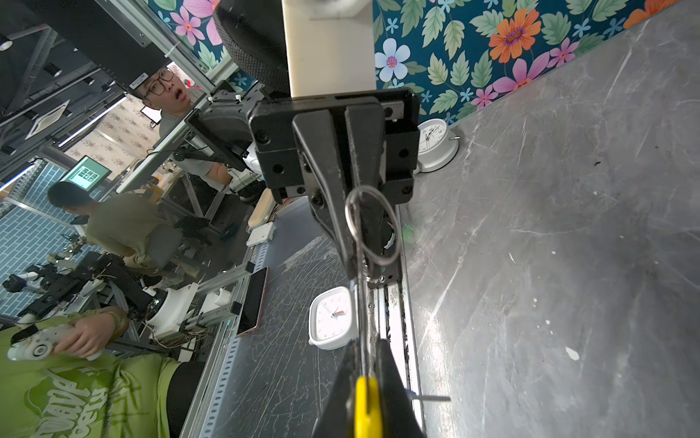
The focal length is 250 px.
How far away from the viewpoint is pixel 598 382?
256 mm

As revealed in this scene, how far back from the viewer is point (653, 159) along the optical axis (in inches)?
13.17

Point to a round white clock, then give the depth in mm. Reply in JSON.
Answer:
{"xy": [434, 142], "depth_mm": 539}

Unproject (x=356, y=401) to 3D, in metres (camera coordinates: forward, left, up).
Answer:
(0.064, 0.003, -0.046)

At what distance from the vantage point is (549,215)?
1.220 ft

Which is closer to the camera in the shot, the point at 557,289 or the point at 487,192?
the point at 557,289

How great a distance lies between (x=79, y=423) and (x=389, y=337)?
0.833 metres

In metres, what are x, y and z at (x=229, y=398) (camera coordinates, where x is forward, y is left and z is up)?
(0.527, 0.296, -0.377)

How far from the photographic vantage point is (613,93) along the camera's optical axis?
41.9 centimetres

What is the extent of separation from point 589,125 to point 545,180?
0.121 m

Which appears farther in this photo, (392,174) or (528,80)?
(528,80)

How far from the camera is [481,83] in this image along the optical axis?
61.7 cm

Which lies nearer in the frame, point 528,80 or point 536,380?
point 536,380

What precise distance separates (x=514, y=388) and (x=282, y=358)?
0.418m

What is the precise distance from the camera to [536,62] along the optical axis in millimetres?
581

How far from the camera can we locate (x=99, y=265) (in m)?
0.717

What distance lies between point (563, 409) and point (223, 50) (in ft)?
2.665

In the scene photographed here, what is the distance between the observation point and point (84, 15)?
548mm
